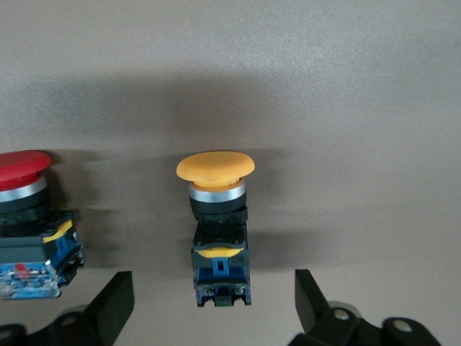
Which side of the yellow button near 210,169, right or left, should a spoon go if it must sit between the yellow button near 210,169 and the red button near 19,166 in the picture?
Left
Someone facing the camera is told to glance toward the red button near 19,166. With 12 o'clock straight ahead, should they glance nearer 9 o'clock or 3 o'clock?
3 o'clock
